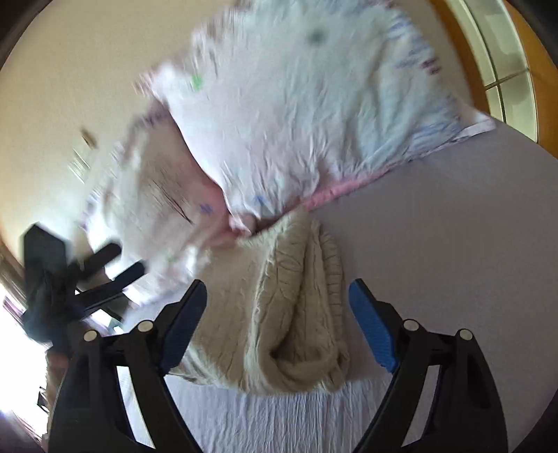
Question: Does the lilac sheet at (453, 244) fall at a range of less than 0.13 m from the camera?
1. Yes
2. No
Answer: 2

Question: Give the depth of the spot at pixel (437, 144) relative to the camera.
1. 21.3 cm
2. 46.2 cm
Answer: 1

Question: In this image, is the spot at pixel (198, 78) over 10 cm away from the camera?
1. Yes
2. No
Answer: 1

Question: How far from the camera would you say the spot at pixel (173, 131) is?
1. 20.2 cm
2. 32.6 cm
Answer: 2

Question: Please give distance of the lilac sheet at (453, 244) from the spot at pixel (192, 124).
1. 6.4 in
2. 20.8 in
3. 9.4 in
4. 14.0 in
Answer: 4

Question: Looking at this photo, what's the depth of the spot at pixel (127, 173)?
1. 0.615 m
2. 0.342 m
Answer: 2

